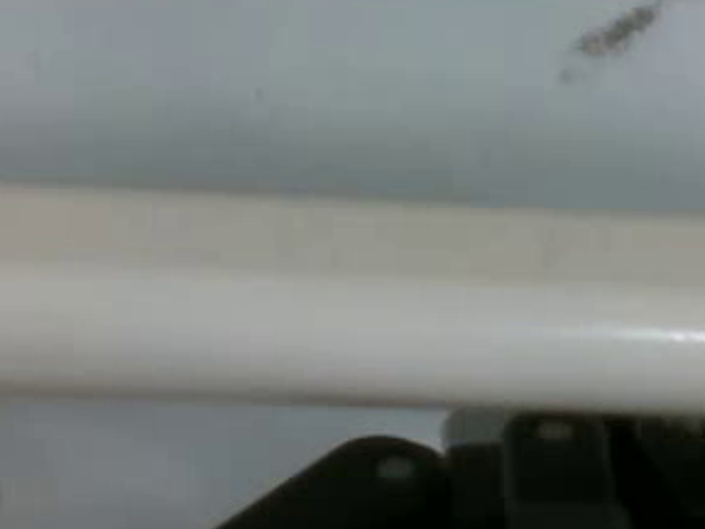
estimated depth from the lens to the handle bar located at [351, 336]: 137 mm.
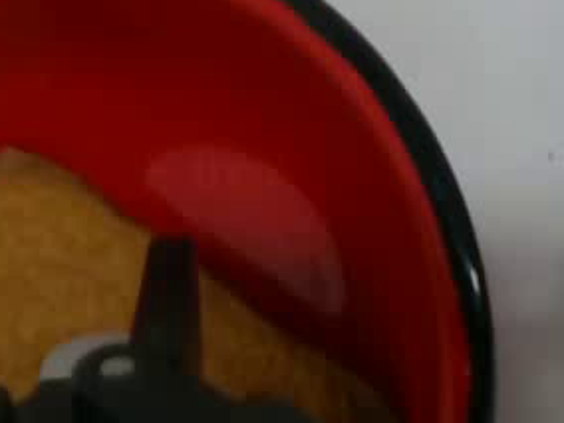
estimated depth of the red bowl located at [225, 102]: 249 mm.
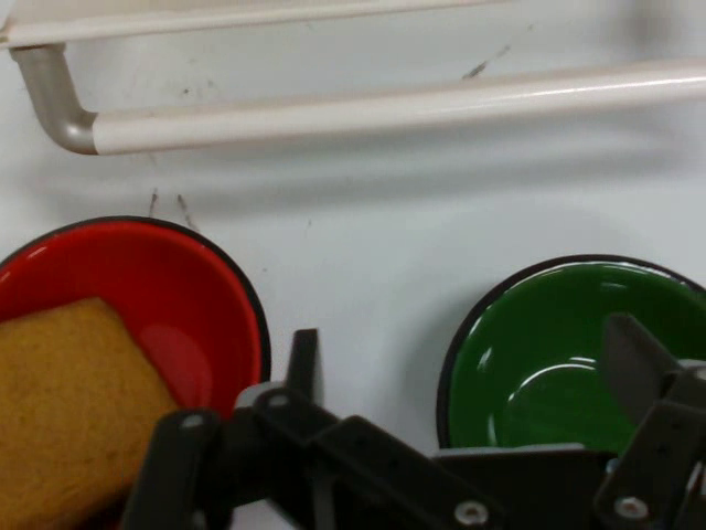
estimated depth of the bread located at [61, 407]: 300 mm.
